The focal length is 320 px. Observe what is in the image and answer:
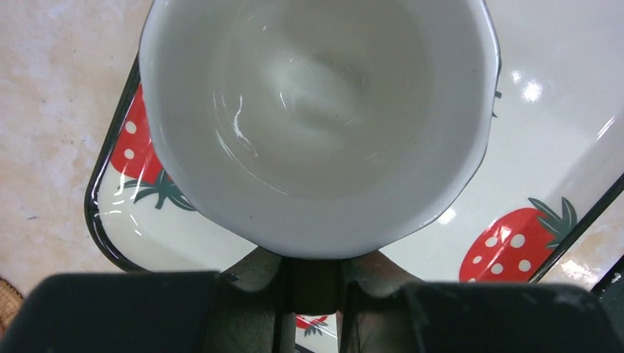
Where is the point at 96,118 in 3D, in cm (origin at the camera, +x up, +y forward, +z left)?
(3.6, 19.6, 13.7)

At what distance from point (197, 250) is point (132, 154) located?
0.243 feet

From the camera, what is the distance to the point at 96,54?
18.5 centimetres

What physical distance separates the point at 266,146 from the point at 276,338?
2.38 inches

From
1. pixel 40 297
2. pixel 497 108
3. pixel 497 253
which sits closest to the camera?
pixel 40 297

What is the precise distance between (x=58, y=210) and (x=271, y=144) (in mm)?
198

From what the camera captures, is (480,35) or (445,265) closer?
(480,35)

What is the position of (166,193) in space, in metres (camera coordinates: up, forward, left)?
(-0.011, 0.202, 0.096)

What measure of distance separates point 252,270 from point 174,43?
0.204 ft

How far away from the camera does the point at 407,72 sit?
0.310 ft

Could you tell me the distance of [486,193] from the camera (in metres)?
0.19

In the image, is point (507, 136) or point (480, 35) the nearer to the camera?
point (480, 35)

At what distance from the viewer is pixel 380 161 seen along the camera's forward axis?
9.6 centimetres

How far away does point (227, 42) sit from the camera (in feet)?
0.32

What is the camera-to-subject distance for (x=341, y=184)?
0.312ft

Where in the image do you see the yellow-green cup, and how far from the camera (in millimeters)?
[316,110], 119 millimeters

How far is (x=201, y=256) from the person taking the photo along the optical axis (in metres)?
0.21

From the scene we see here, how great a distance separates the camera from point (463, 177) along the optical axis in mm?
84
